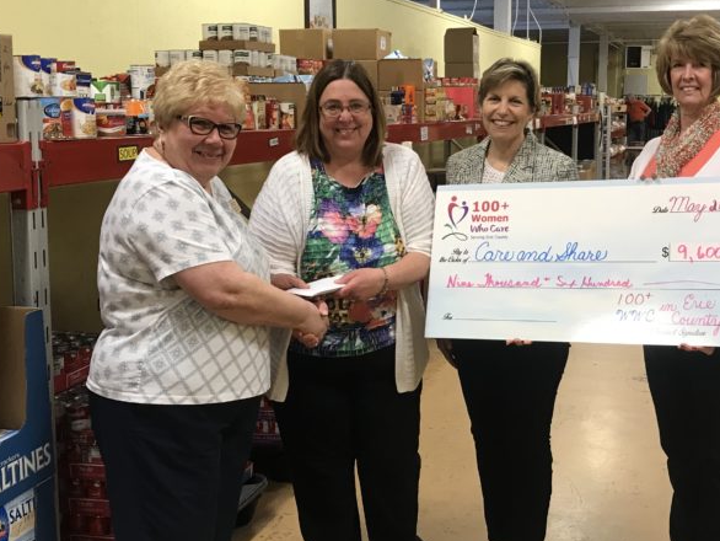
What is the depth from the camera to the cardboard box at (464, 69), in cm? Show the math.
Edges: (443, 71), (480, 70)
True size parallel to the image plane ≈ 29.4 cm
Size in pixels = √((480 - 443)² + (71 - 70)²) = 37 px
Focal length ≈ 900 px
Distance from the camera = focal length · true size / size in pixels = 900 · 29.4 / 37 = 715.1 cm
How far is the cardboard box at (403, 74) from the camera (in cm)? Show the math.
Edges: (376, 74), (424, 74)
True size parallel to the image plane ≈ 26.1 cm
Size in pixels = 424 - 376 = 48 px
Distance from the camera = focal length · true size / size in pixels = 900 · 26.1 / 48 = 489.4 cm
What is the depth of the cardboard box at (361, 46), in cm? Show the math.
Edges: (331, 44), (391, 44)
True size parallel to the image plane ≈ 32.4 cm
Size in pixels = 391 - 331 = 60 px
Distance from the camera = focal length · true size / size in pixels = 900 · 32.4 / 60 = 486.0 cm
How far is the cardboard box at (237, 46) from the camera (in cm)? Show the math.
Edges: (199, 45), (275, 46)
True size parallel to the image plane ≈ 30.3 cm
Size in pixels = √((275 - 199)² + (46 - 45)²) = 76 px
Distance from the camera = focal length · true size / size in pixels = 900 · 30.3 / 76 = 358.8 cm
